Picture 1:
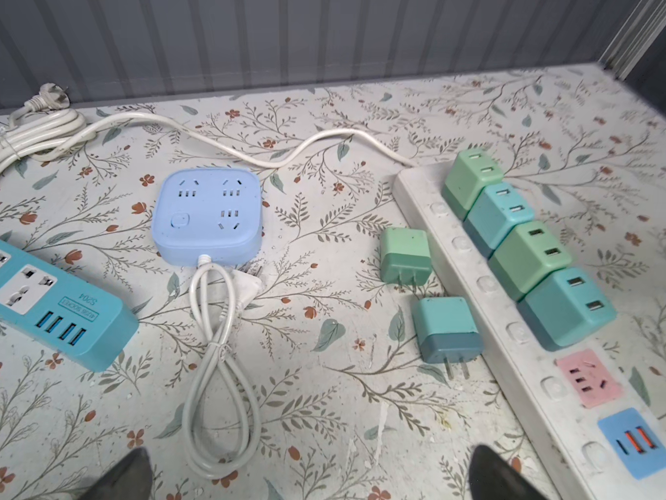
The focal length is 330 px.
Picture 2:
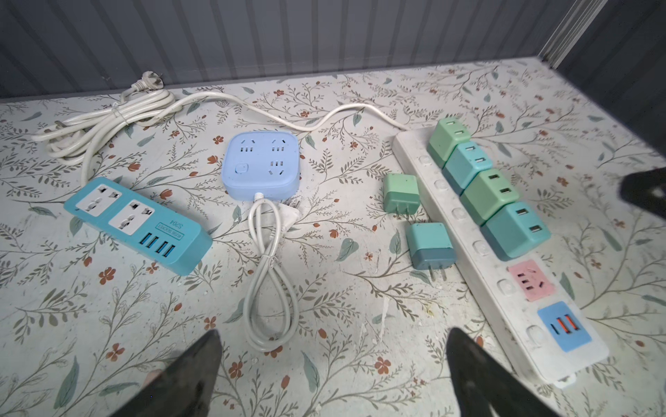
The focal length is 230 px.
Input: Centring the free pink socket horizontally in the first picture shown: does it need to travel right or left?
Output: left
